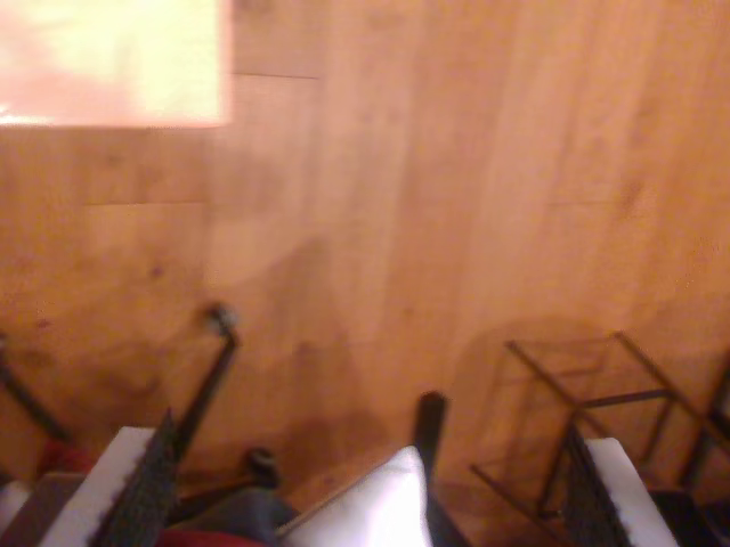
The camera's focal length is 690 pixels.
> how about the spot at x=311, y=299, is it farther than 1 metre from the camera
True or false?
false
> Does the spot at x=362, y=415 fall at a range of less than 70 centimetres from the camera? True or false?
false
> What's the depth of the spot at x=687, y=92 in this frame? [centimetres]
Close to 80.2 centimetres.
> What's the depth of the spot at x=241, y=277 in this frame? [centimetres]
It's about 68.6 centimetres away.
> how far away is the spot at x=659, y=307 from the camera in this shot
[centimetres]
About 105.5 centimetres.
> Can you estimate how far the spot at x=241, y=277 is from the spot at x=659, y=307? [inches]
Estimated: 26.6 inches.
